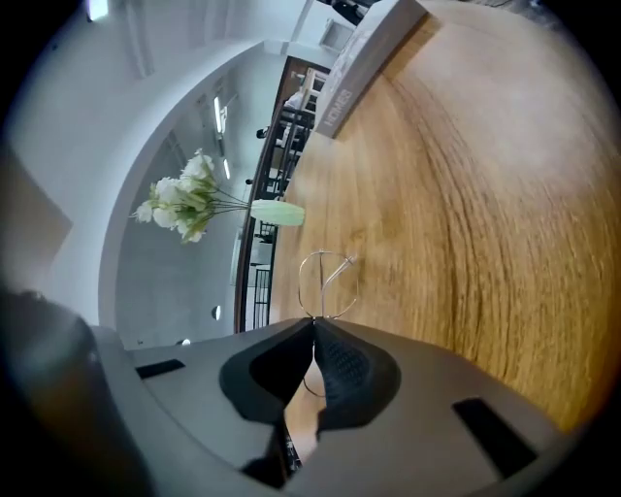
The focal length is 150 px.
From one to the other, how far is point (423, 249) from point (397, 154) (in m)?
0.084

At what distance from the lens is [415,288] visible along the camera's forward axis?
3.17 inches

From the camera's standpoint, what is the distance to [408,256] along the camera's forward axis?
0.090 m

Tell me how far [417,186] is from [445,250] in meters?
0.049

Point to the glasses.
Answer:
(327, 281)

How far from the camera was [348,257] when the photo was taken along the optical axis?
15.9 cm

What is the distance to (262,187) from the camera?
42.44 inches

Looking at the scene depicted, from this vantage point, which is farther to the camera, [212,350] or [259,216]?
[259,216]

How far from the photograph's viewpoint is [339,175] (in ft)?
0.670

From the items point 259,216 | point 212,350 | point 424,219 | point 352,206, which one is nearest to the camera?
point 212,350

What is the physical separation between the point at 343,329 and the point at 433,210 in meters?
0.093

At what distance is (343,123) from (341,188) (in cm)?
13.3

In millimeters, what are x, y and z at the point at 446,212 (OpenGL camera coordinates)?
(78, 22, -66)

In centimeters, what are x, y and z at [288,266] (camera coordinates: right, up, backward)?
(-7.1, -5.2, -44.8)

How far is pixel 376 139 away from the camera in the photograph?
0.128 m

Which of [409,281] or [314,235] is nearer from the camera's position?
[409,281]

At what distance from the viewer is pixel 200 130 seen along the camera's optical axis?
2.695 meters

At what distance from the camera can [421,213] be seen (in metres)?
0.082
